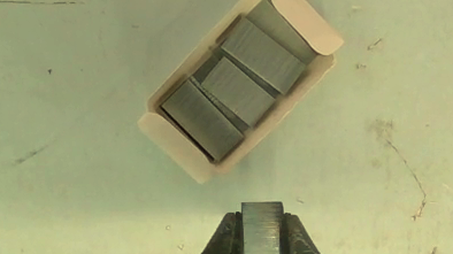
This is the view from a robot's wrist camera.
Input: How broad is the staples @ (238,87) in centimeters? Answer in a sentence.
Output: The true width of the staples @ (238,87) is 1.3 cm.
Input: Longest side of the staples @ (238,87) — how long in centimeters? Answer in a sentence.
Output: The object referred to as the staples @ (238,87) is roughly 2.2 cm long.
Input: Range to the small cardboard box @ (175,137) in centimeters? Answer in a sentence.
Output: The range from the camera to the small cardboard box @ (175,137) is 16.1 cm.
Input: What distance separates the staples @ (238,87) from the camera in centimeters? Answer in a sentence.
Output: The staples @ (238,87) is at a depth of 16.6 cm.
